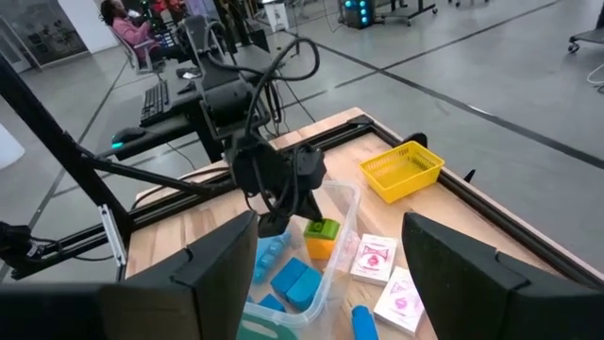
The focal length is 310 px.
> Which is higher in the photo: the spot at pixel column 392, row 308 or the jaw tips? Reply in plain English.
The jaw tips are higher in the photo.
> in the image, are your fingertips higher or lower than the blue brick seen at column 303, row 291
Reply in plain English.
In the image, the fingertips appear higher than the blue brick seen at column 303, row 291.
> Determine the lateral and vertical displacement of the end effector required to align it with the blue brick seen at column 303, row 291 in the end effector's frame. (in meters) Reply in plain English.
The alignment correction needed for the blue brick seen at column 303, row 291 in the tool frame is 0.010 metres to the left and 0.315 metres down.
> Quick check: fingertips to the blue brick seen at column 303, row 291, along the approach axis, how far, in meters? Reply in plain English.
The remaining forward travel before the fingers are even with the blue brick seen at column 303, row 291 is 0.315 metres.
